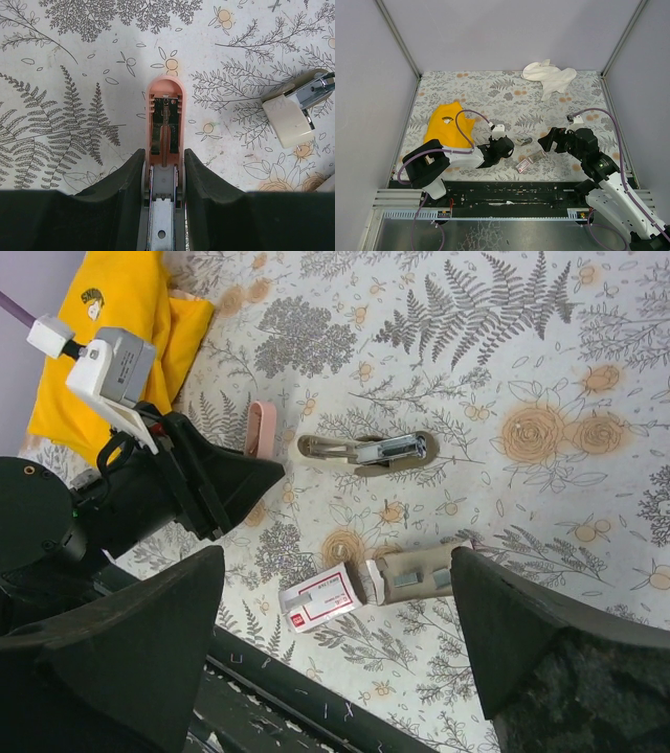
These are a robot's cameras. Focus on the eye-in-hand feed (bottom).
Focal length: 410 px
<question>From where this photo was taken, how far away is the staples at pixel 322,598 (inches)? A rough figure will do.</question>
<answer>13 in</answer>
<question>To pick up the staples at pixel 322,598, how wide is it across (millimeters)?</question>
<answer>37 mm</answer>
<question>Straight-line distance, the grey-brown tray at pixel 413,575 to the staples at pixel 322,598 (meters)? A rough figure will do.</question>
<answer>0.08 m</answer>
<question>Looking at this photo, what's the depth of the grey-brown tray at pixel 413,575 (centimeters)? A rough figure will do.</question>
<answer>30 cm</answer>
